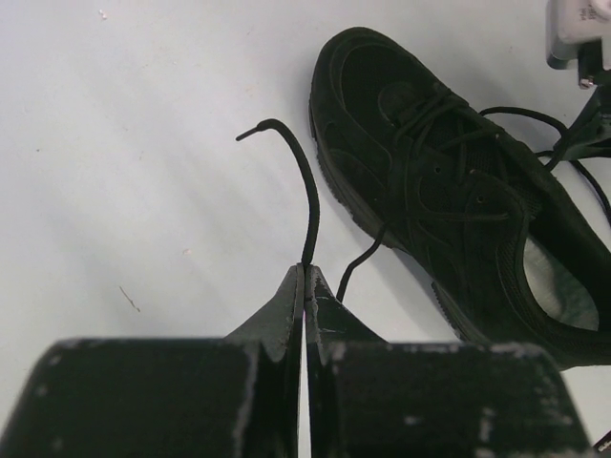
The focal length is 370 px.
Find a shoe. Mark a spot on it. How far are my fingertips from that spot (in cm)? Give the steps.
Where the fingertips would meet: pixel (304, 276), depth ≈ 14.9 cm
Shoe: pixel (431, 178), depth ≈ 22.7 cm
Ahead = object depth - fingertip depth = 22.7 - 14.9 = 7.8 cm
Right of the fingertips ≈ 7.7 cm
Down from the fingertips ≈ -5.0 cm
Straight-line distance = sqrt(ahead^2 + right^2 + down^2) = sqrt(7.8^2 + 7.7^2 + (-5.0)^2) = 12.0 cm
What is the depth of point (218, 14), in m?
0.316
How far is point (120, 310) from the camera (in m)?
0.294
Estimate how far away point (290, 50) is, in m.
0.314
